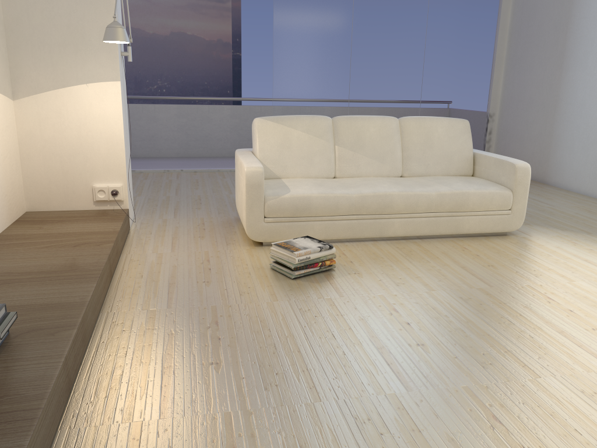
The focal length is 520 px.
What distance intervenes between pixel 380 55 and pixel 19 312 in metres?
5.57

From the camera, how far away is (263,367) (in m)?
2.07

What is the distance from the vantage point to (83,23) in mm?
3505

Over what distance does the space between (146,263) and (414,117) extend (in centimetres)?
249

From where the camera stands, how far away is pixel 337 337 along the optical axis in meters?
2.33

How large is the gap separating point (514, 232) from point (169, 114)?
5031 millimetres

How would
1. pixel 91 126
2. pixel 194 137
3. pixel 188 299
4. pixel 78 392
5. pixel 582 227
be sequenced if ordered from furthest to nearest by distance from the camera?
pixel 194 137, pixel 582 227, pixel 91 126, pixel 188 299, pixel 78 392

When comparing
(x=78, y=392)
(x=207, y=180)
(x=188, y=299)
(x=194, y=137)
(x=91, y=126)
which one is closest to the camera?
(x=78, y=392)

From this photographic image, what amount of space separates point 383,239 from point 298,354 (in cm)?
180

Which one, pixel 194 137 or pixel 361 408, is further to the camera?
pixel 194 137

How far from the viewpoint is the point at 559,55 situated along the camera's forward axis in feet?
19.4

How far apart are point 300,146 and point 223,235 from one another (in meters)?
0.93

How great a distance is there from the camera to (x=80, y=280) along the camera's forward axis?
8.17 ft

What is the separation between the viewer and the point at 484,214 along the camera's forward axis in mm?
3895

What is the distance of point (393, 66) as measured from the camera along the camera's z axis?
668cm

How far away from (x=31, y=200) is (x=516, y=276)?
3.33 metres

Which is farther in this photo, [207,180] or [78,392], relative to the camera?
[207,180]

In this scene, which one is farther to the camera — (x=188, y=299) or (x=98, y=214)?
(x=98, y=214)

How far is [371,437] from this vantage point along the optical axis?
5.49 ft

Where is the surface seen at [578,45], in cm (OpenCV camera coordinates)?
(305, -194, 563)

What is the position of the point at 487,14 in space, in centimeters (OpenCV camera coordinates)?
(247, -273, 676)

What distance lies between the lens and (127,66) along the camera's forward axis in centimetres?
1073

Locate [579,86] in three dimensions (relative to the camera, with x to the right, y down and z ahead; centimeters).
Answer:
(306, -150, 563)
